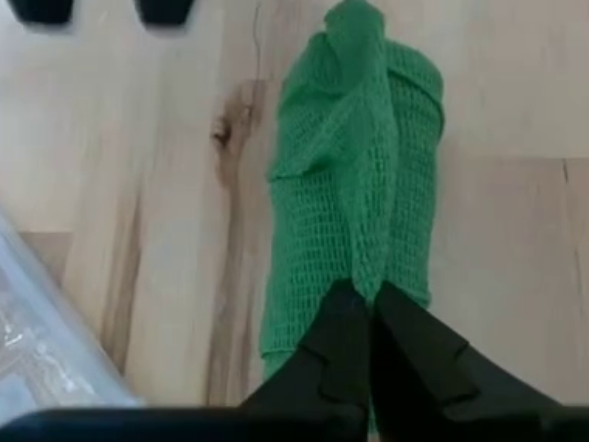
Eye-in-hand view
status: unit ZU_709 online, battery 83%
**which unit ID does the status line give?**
The unit ID is ZU_709.

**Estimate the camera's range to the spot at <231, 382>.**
145 mm

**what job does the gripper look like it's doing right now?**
gripping a piece of fabric

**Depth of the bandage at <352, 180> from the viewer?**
121 mm

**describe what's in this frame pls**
A black gripper is at a folded green gauzy cloth on a light wood surface, with some clear plastic at the left edge.

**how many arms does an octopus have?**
An octopus has eight arms.

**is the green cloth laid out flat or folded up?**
folded up

